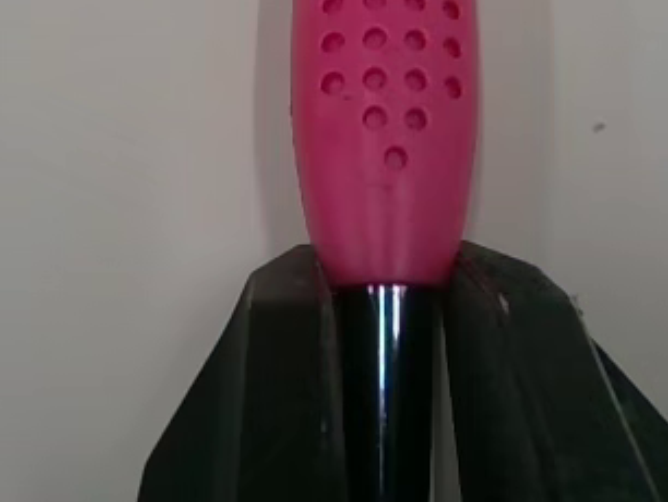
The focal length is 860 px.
- How far does the spot at (x=394, y=293) lie from the point of view of this shot? Give it in inches.
= 3.4
- What's the distance to the spot at (x=300, y=190) from the camera position? Give it in inches.
= 4.0
- the depth at the spot at (x=304, y=127)? Give it in inches.
= 3.6
- Estimate the camera's range to the spot at (x=396, y=75). Give it in inches.
= 3.5
